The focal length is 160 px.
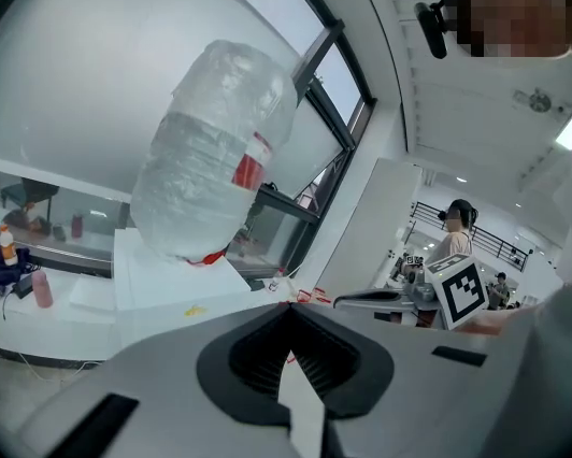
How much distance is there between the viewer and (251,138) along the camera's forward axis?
0.843 ft

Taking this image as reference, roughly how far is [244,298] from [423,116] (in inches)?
104.18

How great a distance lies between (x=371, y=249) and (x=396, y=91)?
165.0 cm

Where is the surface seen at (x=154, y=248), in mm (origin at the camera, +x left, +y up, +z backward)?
(254, -41, -268)

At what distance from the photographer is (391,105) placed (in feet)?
4.224

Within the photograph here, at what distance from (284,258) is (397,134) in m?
1.944

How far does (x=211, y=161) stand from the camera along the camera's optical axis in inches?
9.13

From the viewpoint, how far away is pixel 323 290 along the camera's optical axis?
1.406 meters

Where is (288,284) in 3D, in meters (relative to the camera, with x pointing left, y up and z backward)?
(-0.022, -0.509, -1.455)

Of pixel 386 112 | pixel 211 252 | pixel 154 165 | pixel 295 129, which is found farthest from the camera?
pixel 386 112

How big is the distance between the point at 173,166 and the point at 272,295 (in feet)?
3.780

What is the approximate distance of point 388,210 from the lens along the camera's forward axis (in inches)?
47.24

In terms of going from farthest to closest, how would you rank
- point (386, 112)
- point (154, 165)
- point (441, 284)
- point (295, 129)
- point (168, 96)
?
point (386, 112)
point (295, 129)
point (168, 96)
point (154, 165)
point (441, 284)

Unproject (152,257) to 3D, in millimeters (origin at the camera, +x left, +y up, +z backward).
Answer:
(280, -62, -288)

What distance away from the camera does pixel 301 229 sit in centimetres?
164.5

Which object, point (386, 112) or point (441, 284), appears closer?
point (441, 284)

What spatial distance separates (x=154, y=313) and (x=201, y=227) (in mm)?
169

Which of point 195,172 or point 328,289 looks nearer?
point 195,172

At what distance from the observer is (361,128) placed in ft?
4.689

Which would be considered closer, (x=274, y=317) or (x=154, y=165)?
(x=274, y=317)

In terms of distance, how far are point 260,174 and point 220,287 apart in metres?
0.259

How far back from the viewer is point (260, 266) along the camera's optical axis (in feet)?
5.036

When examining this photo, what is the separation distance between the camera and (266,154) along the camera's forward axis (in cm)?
31.0
